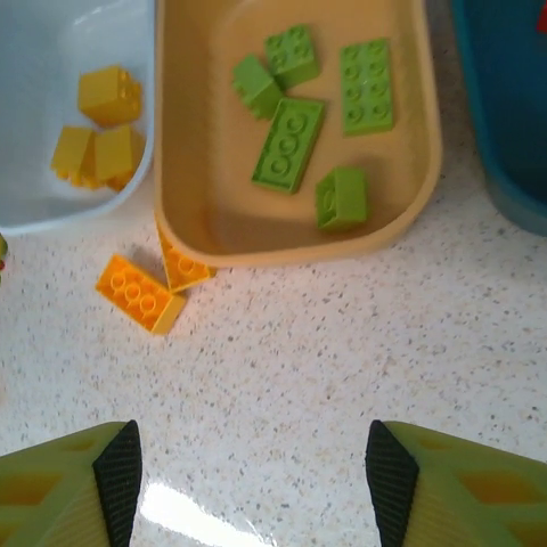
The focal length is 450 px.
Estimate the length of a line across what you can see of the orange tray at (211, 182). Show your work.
Actual size ≈ 16.5 cm
Edges: (157, 133), (440, 133)
Apparent size = 440 - 157 = 283 px
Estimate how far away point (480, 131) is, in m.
0.211
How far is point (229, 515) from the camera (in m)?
0.287
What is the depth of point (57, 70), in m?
0.411
